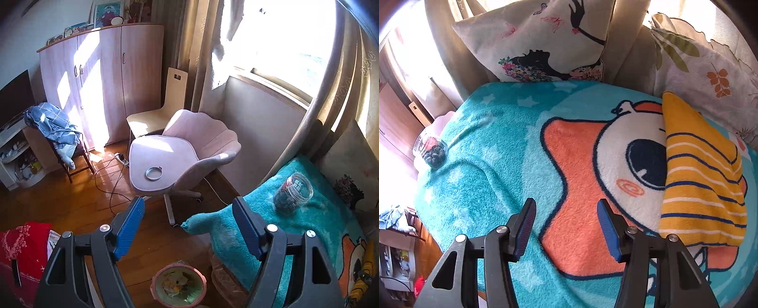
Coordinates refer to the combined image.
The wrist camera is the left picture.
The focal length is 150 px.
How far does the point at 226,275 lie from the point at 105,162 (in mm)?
1439

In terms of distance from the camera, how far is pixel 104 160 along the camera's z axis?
4.433 feet

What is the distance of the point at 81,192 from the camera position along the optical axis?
1.03m

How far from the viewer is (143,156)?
0.81m

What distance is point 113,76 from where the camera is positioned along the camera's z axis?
1.01m

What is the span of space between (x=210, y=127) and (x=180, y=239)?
780 millimetres

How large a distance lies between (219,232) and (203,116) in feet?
2.50

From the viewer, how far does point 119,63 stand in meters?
0.95

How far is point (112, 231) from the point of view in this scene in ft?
0.23

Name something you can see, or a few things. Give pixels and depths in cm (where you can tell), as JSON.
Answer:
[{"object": "wooden floor", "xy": [71, 203], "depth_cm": 93.1}, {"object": "glass jar", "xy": [293, 194]}, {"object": "pink shell-backed chair", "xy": [185, 151], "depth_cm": 87.5}, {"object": "wardrobe", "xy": [104, 78], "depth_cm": 97.0}]

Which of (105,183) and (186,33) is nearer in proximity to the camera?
(186,33)

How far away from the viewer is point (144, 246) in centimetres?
83.1

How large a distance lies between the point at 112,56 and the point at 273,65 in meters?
1.21

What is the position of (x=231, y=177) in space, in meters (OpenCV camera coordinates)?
(0.343, 0.151, 1.125)

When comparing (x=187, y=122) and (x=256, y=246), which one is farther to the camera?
(x=187, y=122)

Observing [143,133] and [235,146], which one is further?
[143,133]

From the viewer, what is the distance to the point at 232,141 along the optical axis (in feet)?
2.61

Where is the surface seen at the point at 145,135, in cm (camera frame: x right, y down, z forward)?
(-32.7, -17.7, 104.8)
